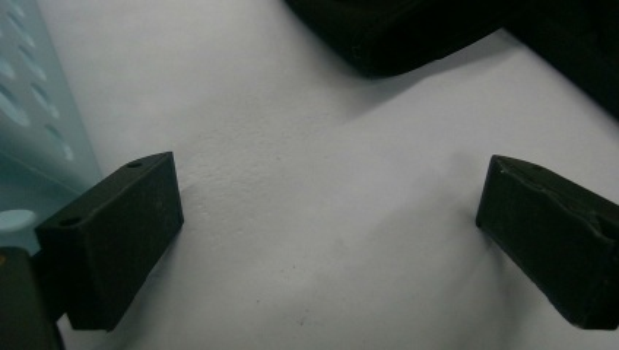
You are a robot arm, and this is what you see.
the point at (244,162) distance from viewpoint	10.5 cm
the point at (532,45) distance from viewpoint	13.1 cm
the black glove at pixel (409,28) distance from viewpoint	12.8 cm
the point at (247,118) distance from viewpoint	11.2 cm
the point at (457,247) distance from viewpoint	9.5 cm
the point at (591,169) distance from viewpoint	10.8 cm
